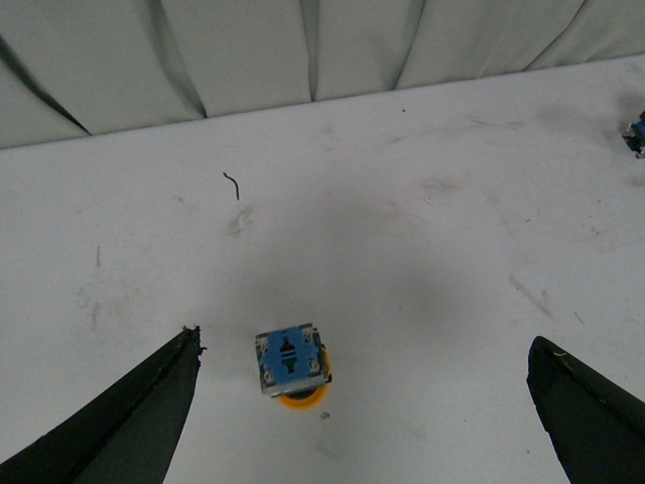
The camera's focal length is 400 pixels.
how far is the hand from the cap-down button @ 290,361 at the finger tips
0.119 meters
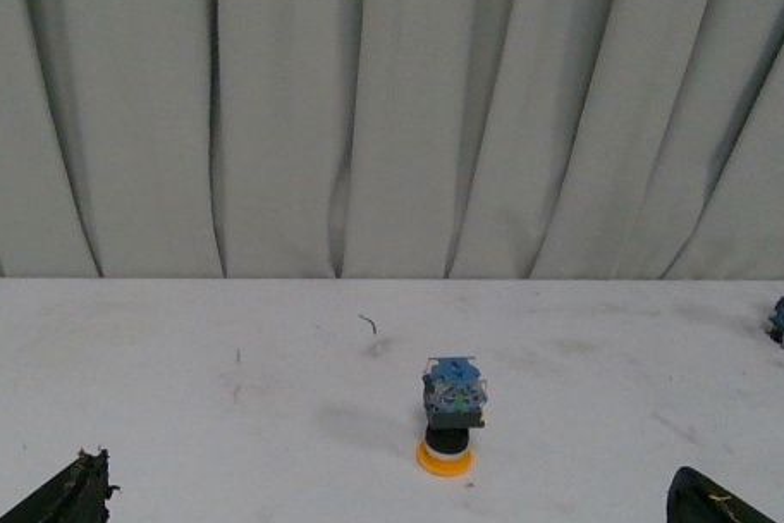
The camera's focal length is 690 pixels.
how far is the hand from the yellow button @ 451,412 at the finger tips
0.344 meters
